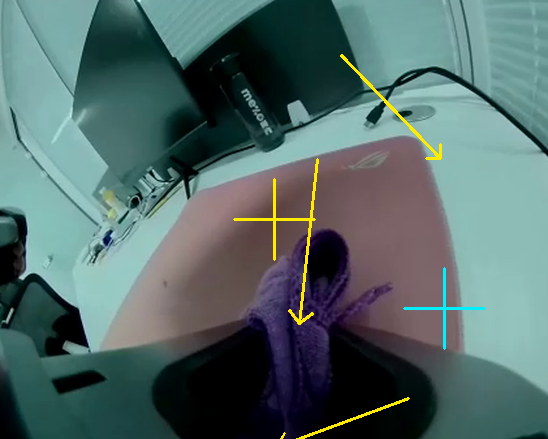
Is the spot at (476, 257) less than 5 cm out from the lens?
no
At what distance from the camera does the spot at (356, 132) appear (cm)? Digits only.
28.5
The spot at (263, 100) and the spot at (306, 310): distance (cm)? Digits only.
39.1
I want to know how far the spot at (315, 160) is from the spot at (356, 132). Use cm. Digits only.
8.9
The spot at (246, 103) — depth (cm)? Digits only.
35.0
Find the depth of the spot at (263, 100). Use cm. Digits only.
35.9
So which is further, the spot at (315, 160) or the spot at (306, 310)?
spot at (315, 160)
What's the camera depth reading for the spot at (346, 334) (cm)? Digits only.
7.1
